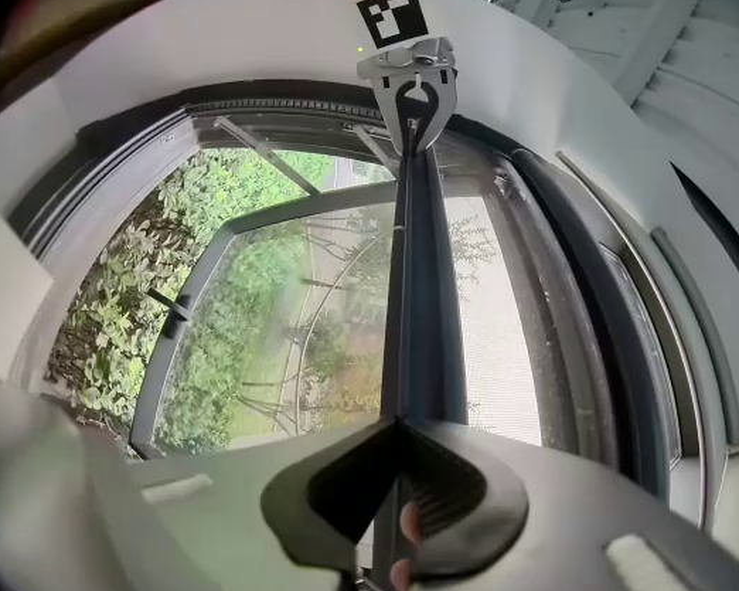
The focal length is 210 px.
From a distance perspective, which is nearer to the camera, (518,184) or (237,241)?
(518,184)

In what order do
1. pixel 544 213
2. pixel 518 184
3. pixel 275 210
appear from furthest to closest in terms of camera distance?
pixel 275 210, pixel 518 184, pixel 544 213

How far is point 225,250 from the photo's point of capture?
626mm

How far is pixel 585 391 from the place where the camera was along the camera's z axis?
14.1 cm

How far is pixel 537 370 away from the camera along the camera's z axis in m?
0.217

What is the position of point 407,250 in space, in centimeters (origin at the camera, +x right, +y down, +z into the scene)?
(2.5, -3.2, 14.6)

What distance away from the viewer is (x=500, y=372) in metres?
0.243

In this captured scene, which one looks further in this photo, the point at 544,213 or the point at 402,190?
the point at 544,213

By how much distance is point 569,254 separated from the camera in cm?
21.2

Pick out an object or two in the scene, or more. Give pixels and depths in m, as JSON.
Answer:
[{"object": "bar", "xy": [418, 289], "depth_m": 0.133}]

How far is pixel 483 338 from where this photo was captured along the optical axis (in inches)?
10.82

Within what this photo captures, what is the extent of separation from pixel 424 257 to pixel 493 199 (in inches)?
15.27

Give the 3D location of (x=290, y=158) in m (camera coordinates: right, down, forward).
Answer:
(-0.198, -0.337, 0.482)

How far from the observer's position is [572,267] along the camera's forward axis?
203 mm

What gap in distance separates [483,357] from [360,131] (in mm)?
488

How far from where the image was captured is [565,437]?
147 millimetres

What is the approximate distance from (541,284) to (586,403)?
0.162 meters

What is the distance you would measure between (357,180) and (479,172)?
11.61 inches
